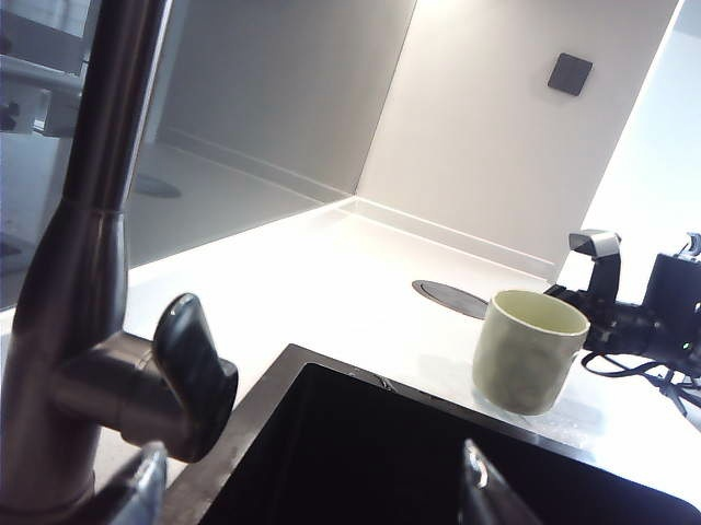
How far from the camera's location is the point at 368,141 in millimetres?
1263

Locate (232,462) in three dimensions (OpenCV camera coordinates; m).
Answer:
(-0.074, 0.116, 0.291)

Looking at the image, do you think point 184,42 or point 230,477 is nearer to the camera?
point 230,477

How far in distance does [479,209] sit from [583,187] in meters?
0.263

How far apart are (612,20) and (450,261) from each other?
693mm

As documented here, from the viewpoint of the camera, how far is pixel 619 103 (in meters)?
1.224

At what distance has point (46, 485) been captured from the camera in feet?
0.693

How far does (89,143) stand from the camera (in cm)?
18.5

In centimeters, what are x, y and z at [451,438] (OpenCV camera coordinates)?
(8.1, 15.4, 43.9)

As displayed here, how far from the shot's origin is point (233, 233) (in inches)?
23.92

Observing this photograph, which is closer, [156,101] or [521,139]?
[156,101]

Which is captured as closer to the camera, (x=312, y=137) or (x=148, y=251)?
(x=148, y=251)

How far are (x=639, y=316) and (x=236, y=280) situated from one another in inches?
17.87

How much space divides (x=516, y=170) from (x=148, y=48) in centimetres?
121.0

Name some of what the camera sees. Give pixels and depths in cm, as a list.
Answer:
- mug [528,351]: 44.7 cm

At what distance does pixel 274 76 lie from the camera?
57.4 cm

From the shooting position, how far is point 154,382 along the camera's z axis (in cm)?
19.4

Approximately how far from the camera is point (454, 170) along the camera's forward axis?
4.266 feet
